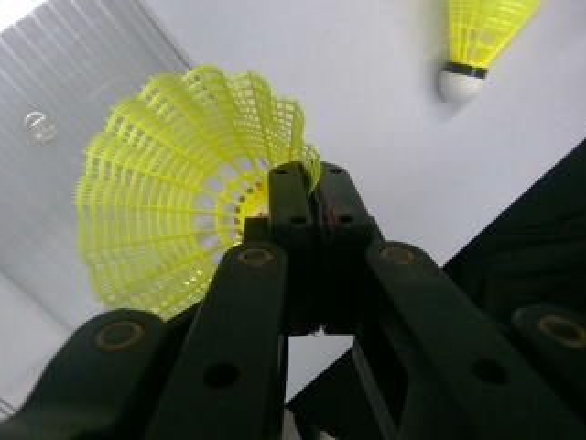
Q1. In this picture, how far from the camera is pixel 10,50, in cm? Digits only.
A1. 20.2

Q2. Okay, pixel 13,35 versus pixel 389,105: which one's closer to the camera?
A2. pixel 13,35

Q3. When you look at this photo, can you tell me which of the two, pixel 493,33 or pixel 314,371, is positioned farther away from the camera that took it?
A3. pixel 314,371

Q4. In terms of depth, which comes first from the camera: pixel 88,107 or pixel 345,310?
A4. pixel 345,310

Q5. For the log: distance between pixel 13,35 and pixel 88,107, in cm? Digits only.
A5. 4.8

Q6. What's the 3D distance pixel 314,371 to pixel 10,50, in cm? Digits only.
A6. 27.3

